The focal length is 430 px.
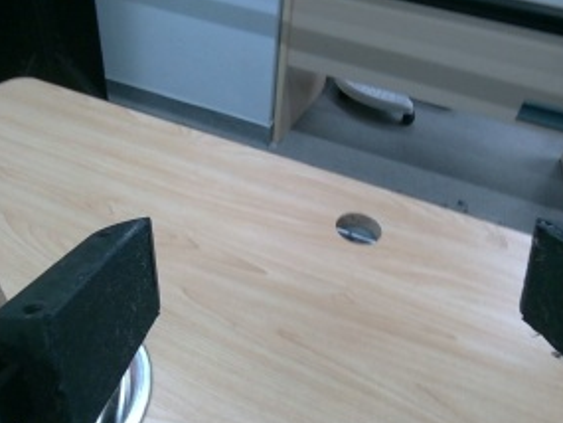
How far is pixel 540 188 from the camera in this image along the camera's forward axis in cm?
162.5

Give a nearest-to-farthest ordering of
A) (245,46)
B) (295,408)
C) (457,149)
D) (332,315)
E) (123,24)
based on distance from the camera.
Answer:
(295,408) → (332,315) → (245,46) → (123,24) → (457,149)

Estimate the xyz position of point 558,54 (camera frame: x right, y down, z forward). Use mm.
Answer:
(789, -448, 1173)

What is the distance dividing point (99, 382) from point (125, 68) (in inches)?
74.46

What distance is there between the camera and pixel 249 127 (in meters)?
1.694

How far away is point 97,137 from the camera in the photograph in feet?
1.788

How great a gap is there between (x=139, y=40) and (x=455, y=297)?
1.625 metres

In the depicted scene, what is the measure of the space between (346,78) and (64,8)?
3.130 feet

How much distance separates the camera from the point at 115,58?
5.757 ft

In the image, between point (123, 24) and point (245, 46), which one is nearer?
point (245, 46)

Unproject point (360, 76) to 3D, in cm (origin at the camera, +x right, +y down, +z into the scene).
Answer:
(26.9, -45.8, 143.9)

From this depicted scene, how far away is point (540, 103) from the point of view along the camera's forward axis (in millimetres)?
1266

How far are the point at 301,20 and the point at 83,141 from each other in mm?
1069

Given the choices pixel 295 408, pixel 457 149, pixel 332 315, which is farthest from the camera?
pixel 457 149

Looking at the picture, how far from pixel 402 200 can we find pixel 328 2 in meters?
1.054

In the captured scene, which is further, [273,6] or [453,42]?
[273,6]

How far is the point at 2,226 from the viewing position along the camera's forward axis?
417 millimetres

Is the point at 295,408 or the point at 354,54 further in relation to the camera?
the point at 354,54

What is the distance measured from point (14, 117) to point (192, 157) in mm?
240

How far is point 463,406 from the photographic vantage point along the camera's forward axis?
316 mm

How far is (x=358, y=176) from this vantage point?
61.99 inches

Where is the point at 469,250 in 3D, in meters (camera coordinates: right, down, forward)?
(0.201, 0.041, 0.448)

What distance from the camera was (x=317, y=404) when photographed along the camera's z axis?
0.310 meters
